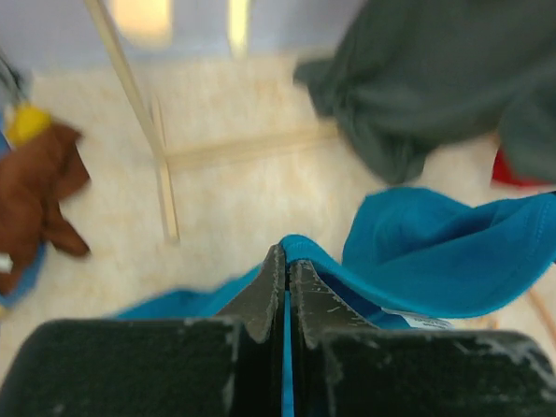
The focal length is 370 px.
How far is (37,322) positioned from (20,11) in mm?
513

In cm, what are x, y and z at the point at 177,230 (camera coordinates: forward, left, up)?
(55.3, 15.1, -3.3)

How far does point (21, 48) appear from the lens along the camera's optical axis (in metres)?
0.68

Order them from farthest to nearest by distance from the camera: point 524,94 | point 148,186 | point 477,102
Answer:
point 148,186 → point 477,102 → point 524,94

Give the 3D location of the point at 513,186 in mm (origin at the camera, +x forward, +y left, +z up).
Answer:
(405, -268, 25)

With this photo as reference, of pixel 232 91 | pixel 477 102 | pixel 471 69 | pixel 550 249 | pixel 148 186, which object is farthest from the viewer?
pixel 232 91

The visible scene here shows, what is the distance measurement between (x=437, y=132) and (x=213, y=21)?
0.48m

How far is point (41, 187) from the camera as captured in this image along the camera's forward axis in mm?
540

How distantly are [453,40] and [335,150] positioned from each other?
0.803ft

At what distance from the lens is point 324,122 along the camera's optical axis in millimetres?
658

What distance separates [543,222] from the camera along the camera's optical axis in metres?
0.17

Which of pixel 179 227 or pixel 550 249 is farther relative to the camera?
pixel 179 227

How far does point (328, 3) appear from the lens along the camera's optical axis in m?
0.71

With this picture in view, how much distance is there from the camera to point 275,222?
0.58 m

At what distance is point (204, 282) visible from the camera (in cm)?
53.3

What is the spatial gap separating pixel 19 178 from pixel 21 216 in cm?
6.1

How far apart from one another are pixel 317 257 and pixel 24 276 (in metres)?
0.51

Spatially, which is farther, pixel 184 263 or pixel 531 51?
pixel 184 263

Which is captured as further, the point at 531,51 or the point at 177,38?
the point at 177,38

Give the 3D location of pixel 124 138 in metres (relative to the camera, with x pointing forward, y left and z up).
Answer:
(0.635, 0.264, 0.120)

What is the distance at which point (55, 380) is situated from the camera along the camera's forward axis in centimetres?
3.1

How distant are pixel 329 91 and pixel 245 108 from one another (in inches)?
6.42

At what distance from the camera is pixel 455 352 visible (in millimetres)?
32
